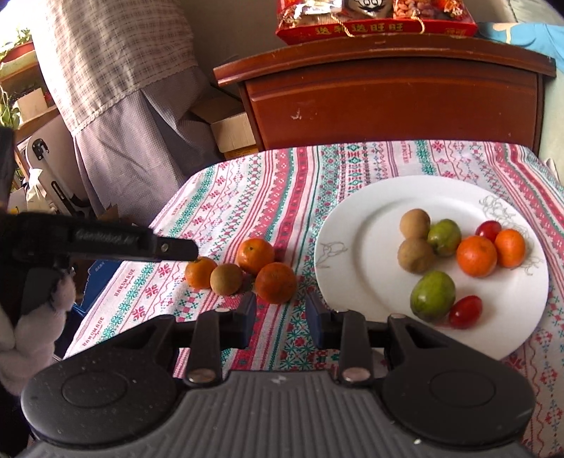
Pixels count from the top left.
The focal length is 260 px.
- Please determine how far apart the green fruit near x=433, y=295 and the brown fruit near x=226, y=280 are. Answer in cm. A rough figure will do. Format: JSON
- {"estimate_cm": 15}
- Teleop here, how wide is the brown fruit near x=226, y=280 so I can set the jaws in cm? A rough figure will do. Format: JSON
- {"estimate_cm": 3}
- Does the round white ceramic plate near x=359, y=274 or the green fruit near x=433, y=295 sit farther from the camera? Format: JSON
- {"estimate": "round white ceramic plate"}
- How much distance separates the camera from the brown fruit near x=226, y=280 in cm? A rough figure will do. Format: JSON
- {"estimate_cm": 21}
